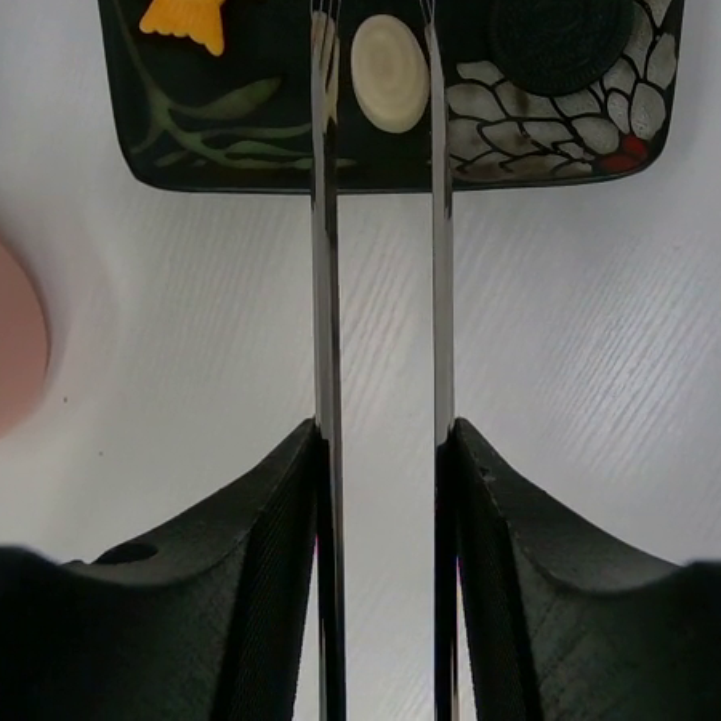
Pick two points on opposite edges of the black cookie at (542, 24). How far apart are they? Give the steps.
True span ≈ 4.6 cm
Edges: (489, 24), (632, 24)
Apparent span = 632 - 489 = 143 px
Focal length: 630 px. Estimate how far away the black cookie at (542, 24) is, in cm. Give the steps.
Distance = focal length * true span / apparent span = 630 * 4.6 / 143 = 20.3 cm
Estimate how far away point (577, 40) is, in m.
0.200
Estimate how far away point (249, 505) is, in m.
0.091
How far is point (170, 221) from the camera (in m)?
0.256
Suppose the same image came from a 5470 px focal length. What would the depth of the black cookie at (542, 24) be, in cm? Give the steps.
Distance = focal length * true span / apparent span = 5470 * 4.6 / 143 = 176.0 cm
